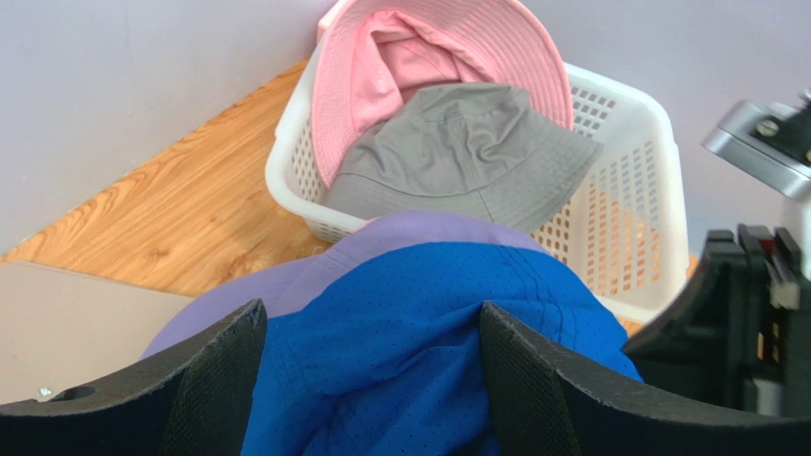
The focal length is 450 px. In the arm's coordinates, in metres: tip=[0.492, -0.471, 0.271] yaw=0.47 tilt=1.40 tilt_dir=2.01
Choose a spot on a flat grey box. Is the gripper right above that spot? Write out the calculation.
Flat grey box: at (37, 334)
Where the gripper would land: (371, 311)
Gap right in the image: about -0.233 m
Gap up in the image: about 0.061 m (measured in the arm's xy plane; from this camera angle, the point appears below the landing spot)
Image right, in the arm's axes = (cos(yaw), sin(yaw)) = (cos(0.47), sin(0.47)) = (0.892, 0.453)
Image up, in the arm's axes = (-sin(yaw), cos(yaw)) = (-0.453, 0.892)
Move = gap right * image right + gap up * image up = -0.233 * (0.892, 0.453) + 0.061 * (-0.453, 0.892) = (-0.235, -0.051) m
Goal = tip + move = (0.492, -0.471) + (-0.235, -0.051) = (0.257, -0.522) m
Distance to move = sqrt((-0.235)^2 + (-0.051)^2) = 0.240 m
Lined up (within 0.02 m)? 0.240 >= 0.02, so no
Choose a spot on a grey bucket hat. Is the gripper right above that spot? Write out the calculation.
Grey bucket hat: at (465, 157)
Where the gripper would land: (371, 311)
Gap right in the image: about 0.122 m
Gap up in the image: about 0.256 m
Image right, in the arm's axes = (cos(yaw), sin(yaw)) = (cos(0.47), sin(0.47)) = (0.892, 0.453)
Image up, in the arm's axes = (-sin(yaw), cos(yaw)) = (-0.453, 0.892)
Move = gap right * image right + gap up * image up = 0.122 * (0.892, 0.453) + 0.256 * (-0.453, 0.892) = (-0.007, 0.284) m
Goal = tip + move = (0.492, -0.471) + (-0.007, 0.284) = (0.485, -0.187) m
Distance to move = sqrt((-0.007)^2 + 0.284^2) = 0.284 m
Lined up (within 0.02 m)? 0.284 >= 0.02, so no
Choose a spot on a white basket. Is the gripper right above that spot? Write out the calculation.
White basket: at (642, 157)
Where the gripper would land: (371, 311)
Gap right in the image: about 0.297 m
Gap up in the image: about 0.253 m
Image right, in the arm's axes = (cos(yaw), sin(yaw)) = (cos(0.47), sin(0.47)) = (0.892, 0.453)
Image up, in the arm's axes = (-sin(yaw), cos(yaw)) = (-0.453, 0.892)
Move = gap right * image right + gap up * image up = 0.297 * (0.892, 0.453) + 0.253 * (-0.453, 0.892) = (0.150, 0.360) m
Goal = tip + move = (0.492, -0.471) + (0.150, 0.360) = (0.642, -0.111) m
Distance to move = sqrt(0.150^2 + 0.360^2) = 0.390 m
Lined up (within 0.02 m)? 0.390 >= 0.02, so no
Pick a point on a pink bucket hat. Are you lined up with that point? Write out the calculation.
Pink bucket hat: at (422, 51)
Where the gripper would land: (371, 311)
Gap right in the image: about 0.069 m
Gap up in the image: about 0.342 m
Image right, in the arm's axes = (cos(yaw), sin(yaw)) = (cos(0.47), sin(0.47)) = (0.892, 0.453)
Image up, in the arm's axes = (-sin(yaw), cos(yaw)) = (-0.453, 0.892)
Move = gap right * image right + gap up * image up = 0.069 * (0.892, 0.453) + 0.342 * (-0.453, 0.892) = (-0.093, 0.336) m
Goal = tip + move = (0.492, -0.471) + (-0.093, 0.336) = (0.399, -0.135) m
Distance to move = sqrt((-0.093)^2 + 0.336^2) = 0.349 m
Lined up (within 0.02 m)? 0.349 >= 0.02, so no
